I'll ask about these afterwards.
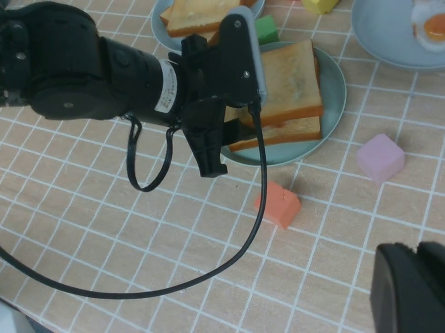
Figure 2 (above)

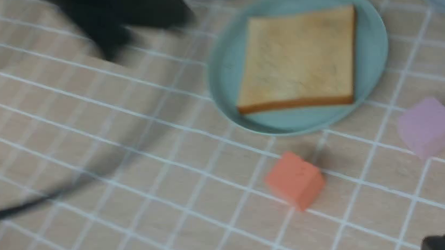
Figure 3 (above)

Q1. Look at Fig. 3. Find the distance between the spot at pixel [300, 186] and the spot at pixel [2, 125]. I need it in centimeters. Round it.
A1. 42 centimeters.

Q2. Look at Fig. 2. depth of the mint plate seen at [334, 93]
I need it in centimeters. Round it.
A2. 52 centimeters.

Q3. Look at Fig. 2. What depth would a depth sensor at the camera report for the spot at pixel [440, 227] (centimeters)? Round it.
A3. 41 centimeters.

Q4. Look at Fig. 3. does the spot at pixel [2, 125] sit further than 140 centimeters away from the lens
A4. Nope.

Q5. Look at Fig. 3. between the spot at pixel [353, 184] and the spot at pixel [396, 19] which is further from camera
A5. The spot at pixel [396, 19].

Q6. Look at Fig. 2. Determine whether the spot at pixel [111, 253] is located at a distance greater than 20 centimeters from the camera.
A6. Yep.

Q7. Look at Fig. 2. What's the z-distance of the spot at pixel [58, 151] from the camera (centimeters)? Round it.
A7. 67 centimeters.

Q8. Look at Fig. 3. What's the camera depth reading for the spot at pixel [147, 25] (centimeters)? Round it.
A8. 35 centimeters.

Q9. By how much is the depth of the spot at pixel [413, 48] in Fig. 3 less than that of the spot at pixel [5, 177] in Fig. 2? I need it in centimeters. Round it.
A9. 21 centimeters.

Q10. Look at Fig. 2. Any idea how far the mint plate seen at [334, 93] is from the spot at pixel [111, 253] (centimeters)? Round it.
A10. 35 centimeters.

